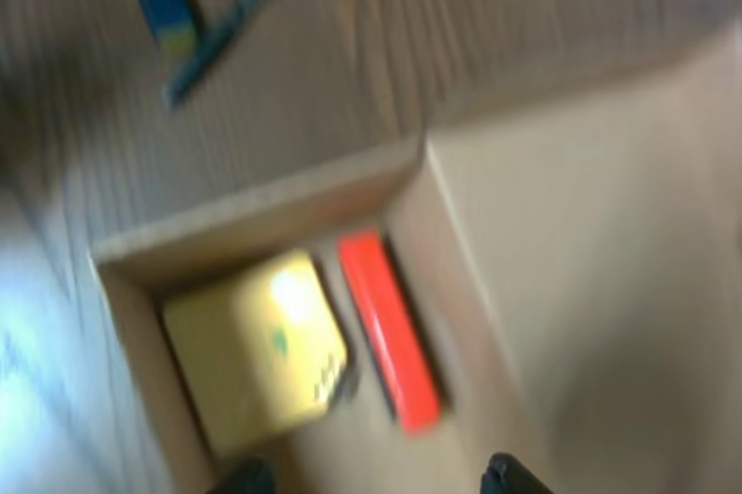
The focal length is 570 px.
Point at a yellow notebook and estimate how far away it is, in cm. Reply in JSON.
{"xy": [259, 344], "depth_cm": 29.2}
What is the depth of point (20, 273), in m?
0.29
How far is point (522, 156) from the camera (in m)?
0.24
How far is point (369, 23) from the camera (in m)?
0.34
